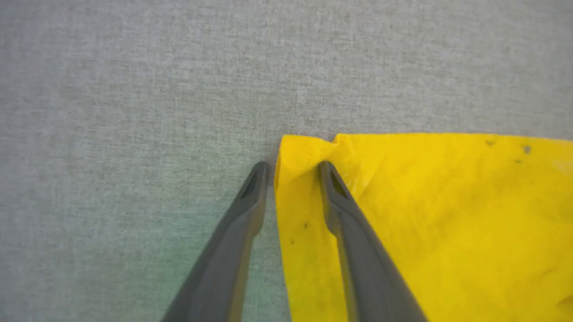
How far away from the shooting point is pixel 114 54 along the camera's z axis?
0.298 ft

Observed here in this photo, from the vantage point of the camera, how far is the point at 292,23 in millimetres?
93

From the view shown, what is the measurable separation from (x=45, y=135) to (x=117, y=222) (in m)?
0.051

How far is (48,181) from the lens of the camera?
0.295 feet

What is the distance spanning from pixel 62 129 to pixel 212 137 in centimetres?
6.6

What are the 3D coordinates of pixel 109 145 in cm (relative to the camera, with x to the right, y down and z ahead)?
(-7.5, -0.3, 9.0)

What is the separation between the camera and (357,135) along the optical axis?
0.095 metres

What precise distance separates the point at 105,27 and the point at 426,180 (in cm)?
15.9

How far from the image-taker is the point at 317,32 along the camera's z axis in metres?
0.093

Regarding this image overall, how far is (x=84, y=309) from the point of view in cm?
9.1

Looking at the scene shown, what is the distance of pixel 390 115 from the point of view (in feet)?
0.309

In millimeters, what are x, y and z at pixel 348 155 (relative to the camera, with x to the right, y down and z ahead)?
(28, 1, 98)

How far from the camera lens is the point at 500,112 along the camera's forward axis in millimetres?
98

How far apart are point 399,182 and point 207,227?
0.088 meters

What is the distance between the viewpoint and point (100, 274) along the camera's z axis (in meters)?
0.091

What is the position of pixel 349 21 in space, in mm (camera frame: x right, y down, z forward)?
(27, -57, 94)

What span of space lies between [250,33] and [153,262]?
106 mm

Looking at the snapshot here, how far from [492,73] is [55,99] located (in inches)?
7.77
